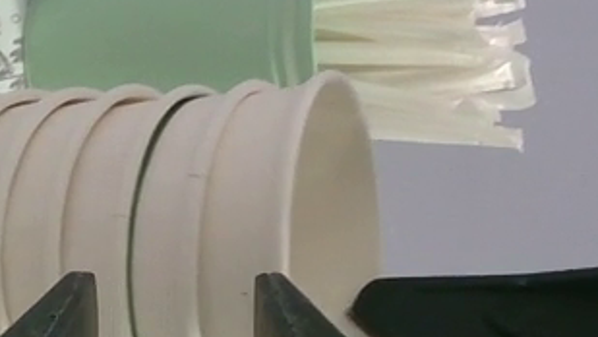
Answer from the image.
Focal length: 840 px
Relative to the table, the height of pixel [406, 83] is 0.18 m.
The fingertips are 0.20 m off the table.
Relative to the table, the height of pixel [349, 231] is 0.21 m.
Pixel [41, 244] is 0.16 m above the table.
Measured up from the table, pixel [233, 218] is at 0.20 m.
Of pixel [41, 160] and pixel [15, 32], pixel [41, 160] is higher.
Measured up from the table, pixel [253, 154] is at 0.20 m.
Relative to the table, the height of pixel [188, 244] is 0.19 m.
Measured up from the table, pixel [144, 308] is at 0.18 m.
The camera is 0.27 m above the table.
